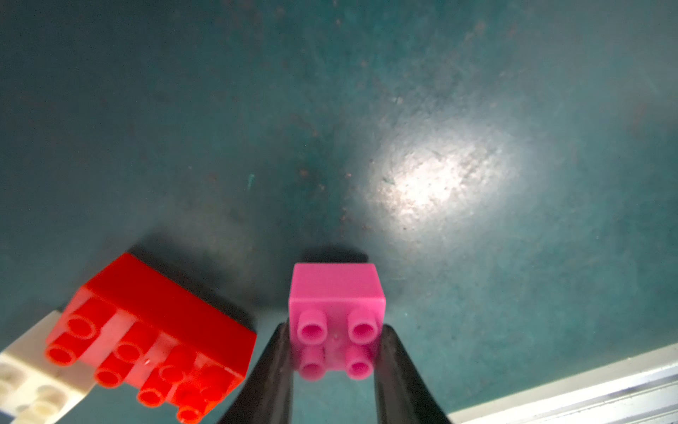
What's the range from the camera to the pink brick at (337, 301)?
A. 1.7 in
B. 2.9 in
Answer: B
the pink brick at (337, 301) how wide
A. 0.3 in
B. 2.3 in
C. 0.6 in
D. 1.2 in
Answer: D
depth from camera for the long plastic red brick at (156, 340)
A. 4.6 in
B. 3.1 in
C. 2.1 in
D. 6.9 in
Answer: B
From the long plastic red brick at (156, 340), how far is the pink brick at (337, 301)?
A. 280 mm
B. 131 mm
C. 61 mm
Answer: C
